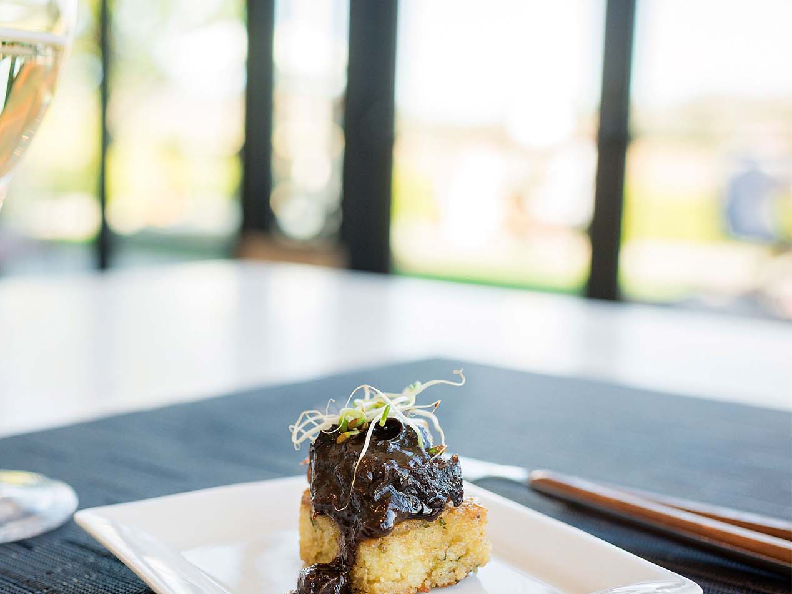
how far the microgreen sprout located at [374, 416] from the dark glossy sauce located at [370, 498]
Answer in a sentence. It comes to 1.2 inches.
What is the distance between the camera and the microgreen sprout located at [374, 416]? Tell me briefly. Somewhere near 16.8 inches.
Range to the dark glossy sauce located at [370, 498]? Tell me briefly. About 15.9 inches from the camera.
Calculate the distance from the surface at [465, 523] to the surface at [642, 523]. Tell me briefly. Just about 3.1 inches.
